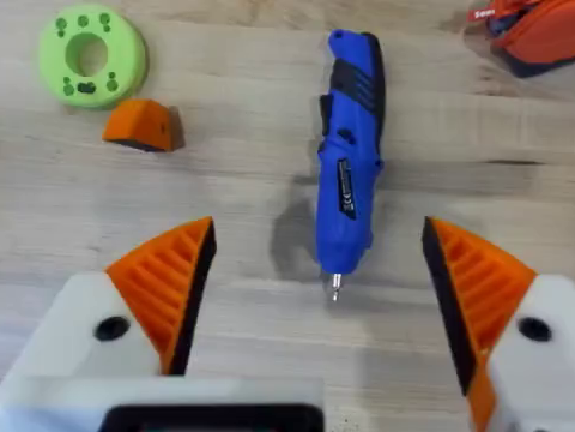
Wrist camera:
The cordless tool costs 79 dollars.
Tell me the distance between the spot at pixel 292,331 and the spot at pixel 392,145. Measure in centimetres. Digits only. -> 19.3
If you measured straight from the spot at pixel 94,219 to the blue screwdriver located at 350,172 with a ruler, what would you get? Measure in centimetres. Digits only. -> 23.9
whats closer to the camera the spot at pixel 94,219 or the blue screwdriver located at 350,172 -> blue screwdriver located at 350,172
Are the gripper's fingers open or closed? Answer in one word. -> Open
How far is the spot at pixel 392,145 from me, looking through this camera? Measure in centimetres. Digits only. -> 38.9
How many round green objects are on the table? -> Just one
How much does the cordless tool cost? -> 79 dollars
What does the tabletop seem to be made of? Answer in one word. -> Wood
